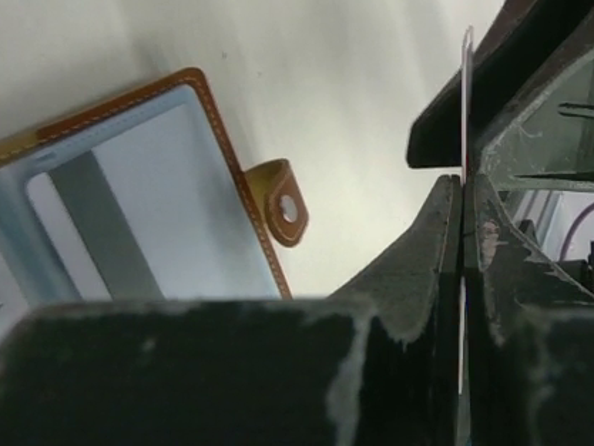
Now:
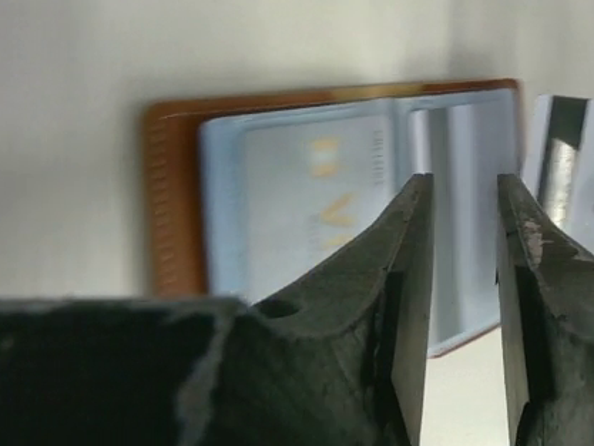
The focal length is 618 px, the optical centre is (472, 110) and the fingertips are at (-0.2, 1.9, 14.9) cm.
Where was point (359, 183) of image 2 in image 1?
out of view
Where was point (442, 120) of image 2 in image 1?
[82, 173]
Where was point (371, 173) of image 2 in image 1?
out of view
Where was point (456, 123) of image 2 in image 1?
[108, 167]
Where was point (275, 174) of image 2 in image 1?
out of view
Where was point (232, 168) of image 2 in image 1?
out of view
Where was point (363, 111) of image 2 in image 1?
out of view
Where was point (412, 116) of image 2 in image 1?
[27, 187]
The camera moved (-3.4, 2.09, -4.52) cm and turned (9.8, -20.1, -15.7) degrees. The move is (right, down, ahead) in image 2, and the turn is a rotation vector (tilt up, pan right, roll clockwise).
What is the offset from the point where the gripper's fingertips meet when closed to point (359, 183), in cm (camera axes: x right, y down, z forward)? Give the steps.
In image 1: out of view, so can't triangulate
Depth by eye: about 19.3 cm
Right of the camera = (x - centre x) * depth / focal length = (359 - 472) * 19.3 / 618 = -3.5 cm
Down from the camera = (y - centre y) * depth / focal length = (183 - 110) * 19.3 / 618 = 2.3 cm
From the fingertips = (right, down, depth) - fingertips = (-3.5, 2.3, 19.3) - (-0.2, 1.9, 14.9) = (-3.3, 0.4, 4.4) cm
Between the fingers? no
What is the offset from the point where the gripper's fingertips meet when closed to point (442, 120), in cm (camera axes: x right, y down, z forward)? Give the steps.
In image 1: (82, 173)
Lens distortion: small
Without the rotation = (82, 173) rotated by (-9.8, 20.1, 15.7) degrees = (318, 197)
Disparity in x = 318 - 442 = -124 px
Pixels from centre = 318 - 472 = -154 px
Depth = (focal length * move right - pixels from centre * move ahead) / disparity = (618 * (-3.4) - (-154) * (-4.52)) / (-124) = (-2101.2 - 696.08) / (-124) = -2797.28 / (-124) = 22.6 cm
Right of the camera = (x - centre x) * depth / focal length = (442 - 472) * 22.6 / 618 = -1.1 cm
Down from the camera = (y - centre y) * depth / focal length = (120 - 110) * 22.6 / 618 = 0.4 cm
From the fingertips = (right, down, depth) - fingertips = (-1.1, 0.4, 22.6) - (-0.2, 1.9, 14.9) = (-0.9, -1.5, 7.7) cm
Between the fingers? no
